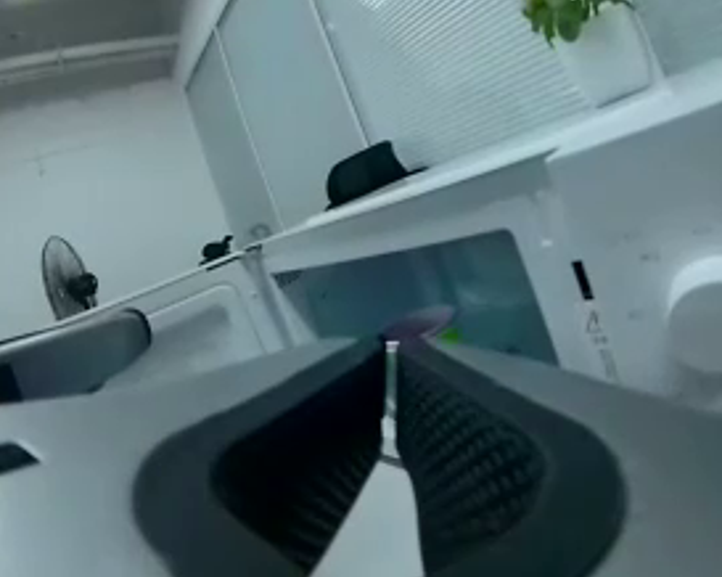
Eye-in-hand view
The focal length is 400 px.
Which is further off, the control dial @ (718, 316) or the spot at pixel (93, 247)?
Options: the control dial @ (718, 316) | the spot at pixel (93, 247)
the spot at pixel (93, 247)
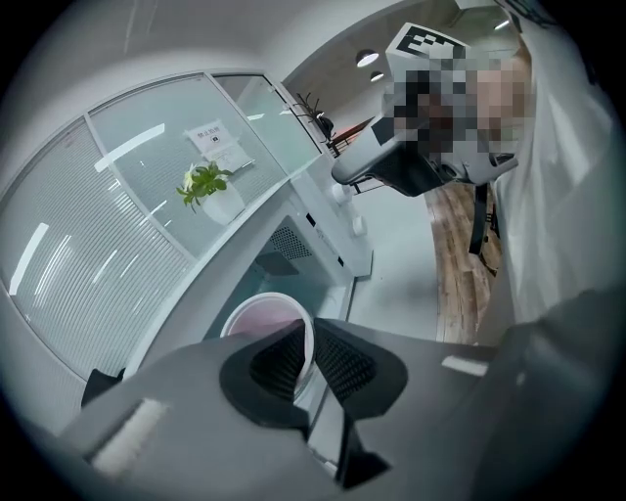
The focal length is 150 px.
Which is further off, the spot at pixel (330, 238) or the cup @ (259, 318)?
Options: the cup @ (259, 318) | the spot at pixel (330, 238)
the spot at pixel (330, 238)
